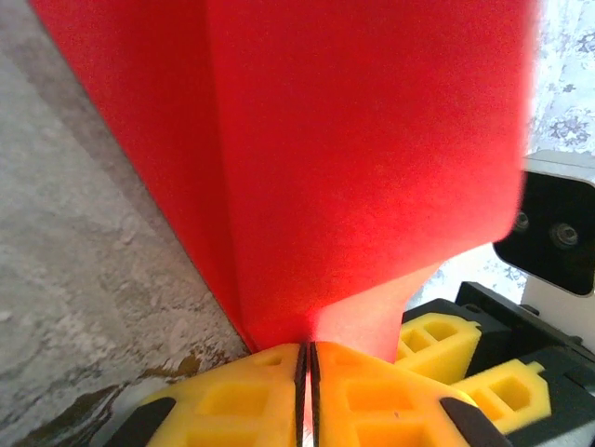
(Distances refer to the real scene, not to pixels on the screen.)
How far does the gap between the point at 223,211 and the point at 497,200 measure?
0.243 feet

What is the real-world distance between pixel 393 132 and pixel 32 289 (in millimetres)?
64

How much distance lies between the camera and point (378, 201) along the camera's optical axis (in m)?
0.078

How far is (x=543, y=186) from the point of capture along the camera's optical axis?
12.6cm

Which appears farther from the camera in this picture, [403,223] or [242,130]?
[403,223]

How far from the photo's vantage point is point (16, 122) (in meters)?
0.038

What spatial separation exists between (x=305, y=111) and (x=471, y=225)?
60 millimetres

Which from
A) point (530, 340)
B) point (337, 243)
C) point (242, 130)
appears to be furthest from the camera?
point (530, 340)

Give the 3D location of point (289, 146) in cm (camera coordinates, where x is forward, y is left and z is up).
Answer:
(6.4, 0.2, 1.3)

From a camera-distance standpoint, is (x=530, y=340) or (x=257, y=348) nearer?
(x=257, y=348)

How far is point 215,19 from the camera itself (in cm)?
4.9

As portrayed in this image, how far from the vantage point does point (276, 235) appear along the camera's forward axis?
7.1 centimetres

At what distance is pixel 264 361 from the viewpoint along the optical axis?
0.078 m

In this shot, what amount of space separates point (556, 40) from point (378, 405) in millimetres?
417

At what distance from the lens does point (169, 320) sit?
63mm

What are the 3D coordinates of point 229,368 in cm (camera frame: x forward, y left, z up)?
(7.4, 1.5, -2.9)

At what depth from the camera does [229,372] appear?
0.072 metres

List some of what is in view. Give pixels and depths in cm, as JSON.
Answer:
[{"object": "bench", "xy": [73, 297], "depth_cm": 4.9}]
